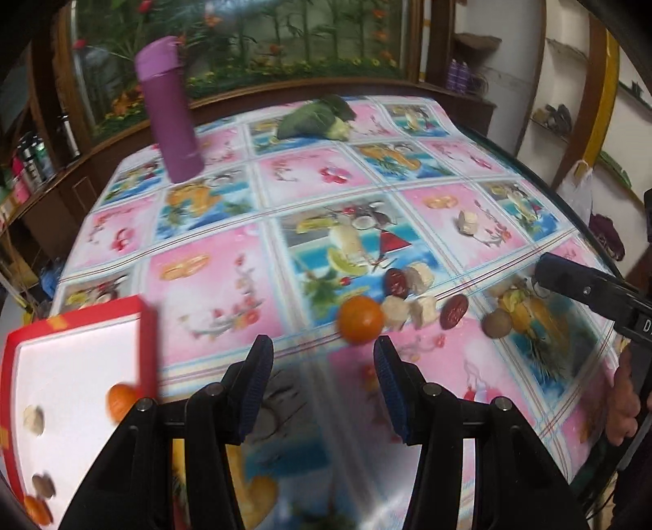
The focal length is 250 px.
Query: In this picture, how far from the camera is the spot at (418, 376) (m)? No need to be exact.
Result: About 0.08 m from the camera.
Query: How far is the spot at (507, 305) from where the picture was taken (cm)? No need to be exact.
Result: Around 17 cm.
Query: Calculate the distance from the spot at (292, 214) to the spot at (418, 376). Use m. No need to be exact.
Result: Close to 0.20 m.
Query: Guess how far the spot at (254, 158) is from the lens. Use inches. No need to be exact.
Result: I'd say 13 in.
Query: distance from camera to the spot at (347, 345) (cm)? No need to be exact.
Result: Close to 16 cm.
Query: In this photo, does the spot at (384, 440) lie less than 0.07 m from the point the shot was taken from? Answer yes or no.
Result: no
